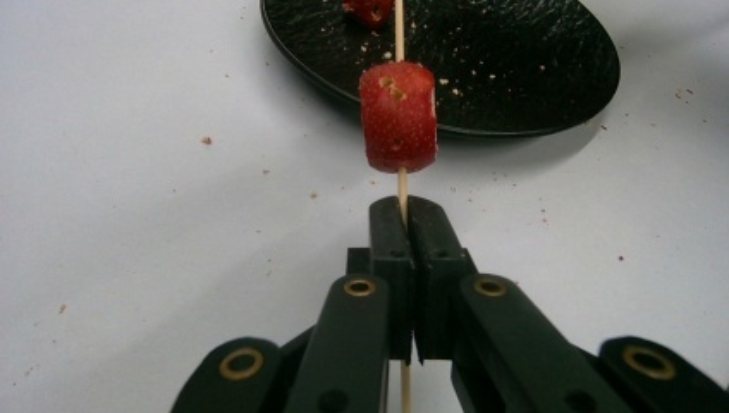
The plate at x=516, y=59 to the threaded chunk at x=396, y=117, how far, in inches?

roughly 7.0 in

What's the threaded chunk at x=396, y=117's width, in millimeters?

roughly 17 mm

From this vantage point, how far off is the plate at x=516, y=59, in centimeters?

roughly 22.3 cm

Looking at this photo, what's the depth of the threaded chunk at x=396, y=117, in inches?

roughly 3.2 in

